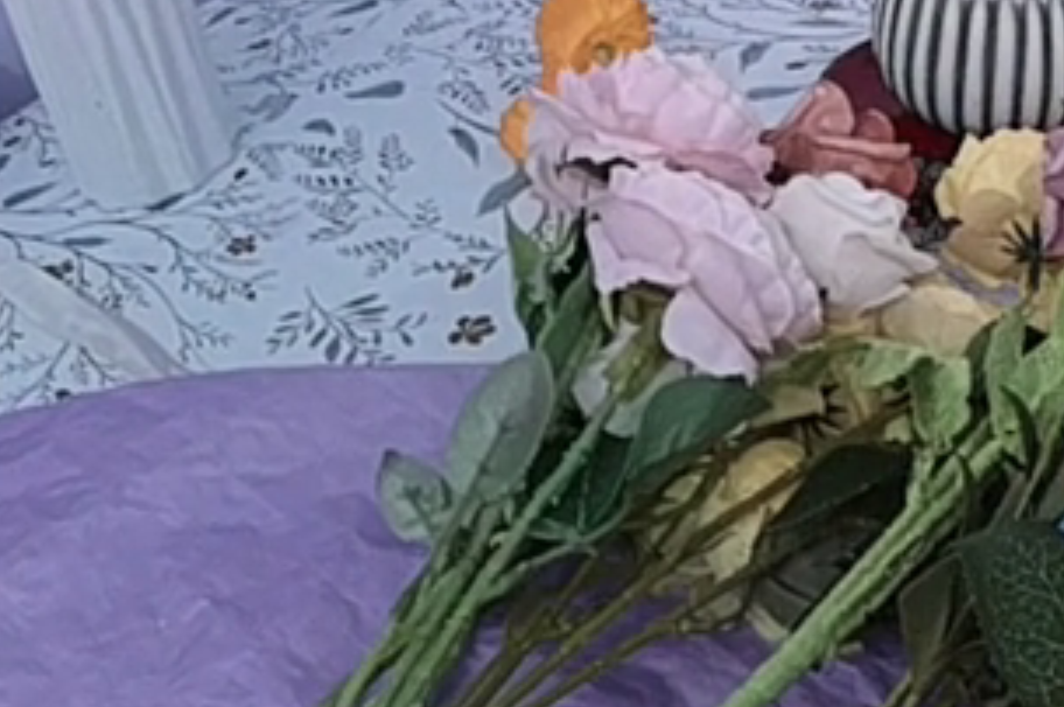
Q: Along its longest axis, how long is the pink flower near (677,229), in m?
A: 0.060 meters
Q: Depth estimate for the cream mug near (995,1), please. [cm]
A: 38.0 centimeters
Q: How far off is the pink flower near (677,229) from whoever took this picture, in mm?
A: 286 millimeters
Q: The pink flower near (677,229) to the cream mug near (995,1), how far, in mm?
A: 202 millimeters
